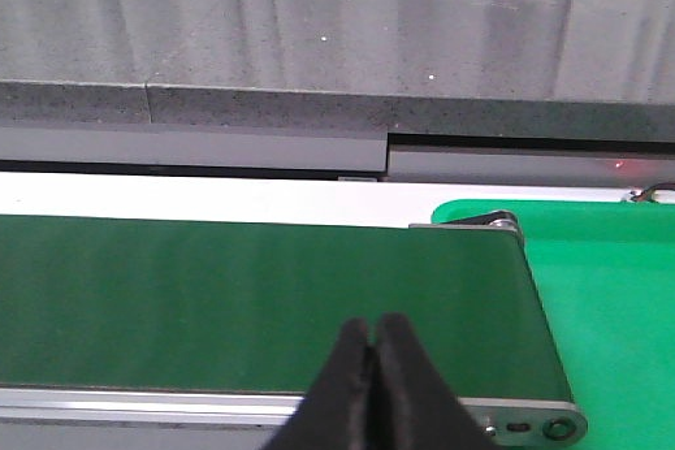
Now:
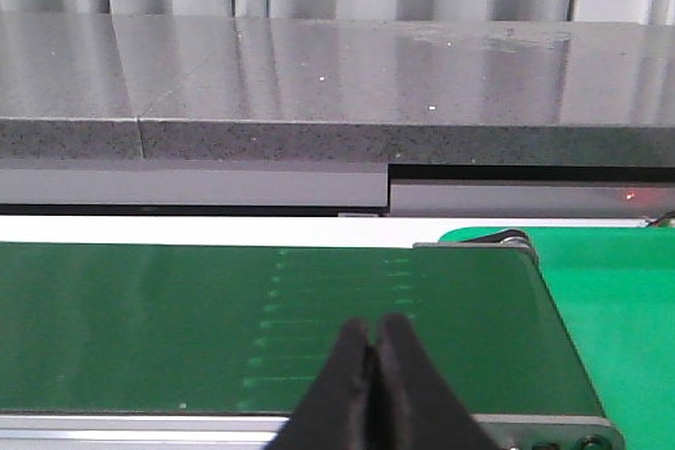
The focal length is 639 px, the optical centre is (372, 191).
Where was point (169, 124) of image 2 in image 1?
[176, 90]
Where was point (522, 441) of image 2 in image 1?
[497, 420]
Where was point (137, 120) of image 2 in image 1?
[144, 86]
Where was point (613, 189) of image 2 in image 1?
[603, 159]
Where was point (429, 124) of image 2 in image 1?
[428, 96]
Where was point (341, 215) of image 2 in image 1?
[341, 178]
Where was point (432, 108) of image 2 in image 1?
[431, 77]
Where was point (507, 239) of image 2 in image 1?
[496, 221]
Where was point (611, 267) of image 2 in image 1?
[594, 239]
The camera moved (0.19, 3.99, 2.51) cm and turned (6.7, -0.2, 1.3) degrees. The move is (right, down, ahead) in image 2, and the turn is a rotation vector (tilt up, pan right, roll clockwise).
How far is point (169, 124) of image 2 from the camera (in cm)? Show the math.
Same point in image 1: (176, 90)
Lens distortion: small
Corrected for the turn = (176, 90) rotated by (-6.7, 0.2, -1.3) degrees = (179, 170)
Shift in y = 170 - 124 = 46 px
Pixels from centre = 170 - 191 = -21 px
Depth = (focal length * move down - pixels from centre * move ahead) / shift = (639 * 3.99 - (-21) * 2.51) / 46 = (2549.61 - (-52.71)) / 46 = 2602.32 / 46 = 56.6 cm
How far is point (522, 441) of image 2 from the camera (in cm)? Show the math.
Same point in image 1: (497, 420)
Lens distortion: small
Corrected for the turn = (497, 420) rotated by (-6.7, 0.2, -1.3) degrees = (512, 505)
Shift in y = 505 - 441 = 64 px
Pixels from centre = 505 - 191 = 314 px
Depth = (focal length * move down - pixels from centre * move ahead) / shift = (639 * 3.99 - 314 * 2.51) / 64 = (2549.61 - 788.14) / 64 = 1761.47 / 64 = 27.5 cm
